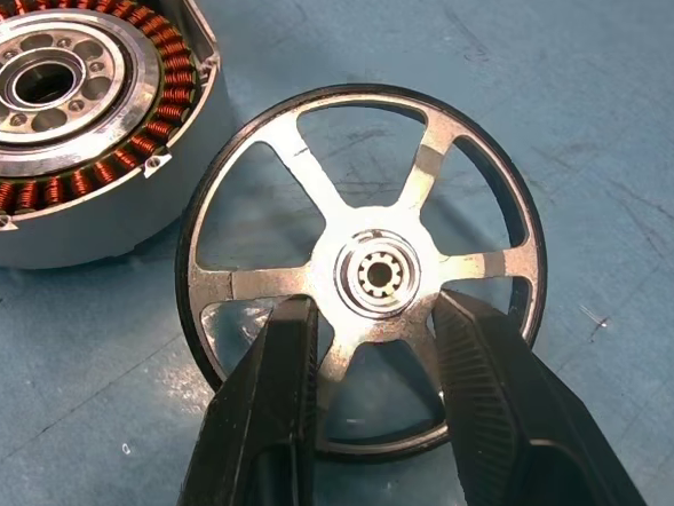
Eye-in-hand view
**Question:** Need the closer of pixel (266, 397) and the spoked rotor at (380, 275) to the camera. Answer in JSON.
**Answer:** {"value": "pixel (266, 397)"}

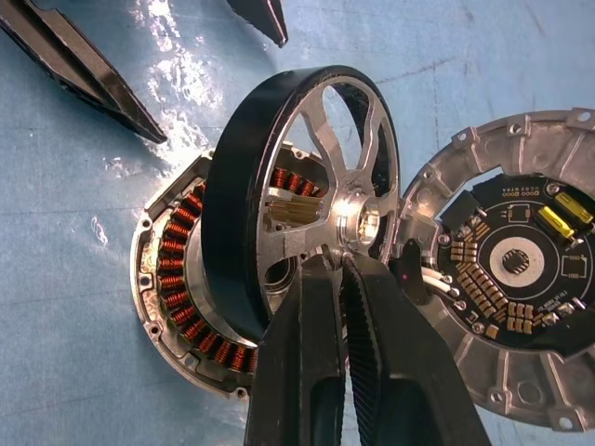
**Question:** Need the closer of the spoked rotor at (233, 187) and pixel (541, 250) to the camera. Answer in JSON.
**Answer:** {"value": "spoked rotor at (233, 187)"}

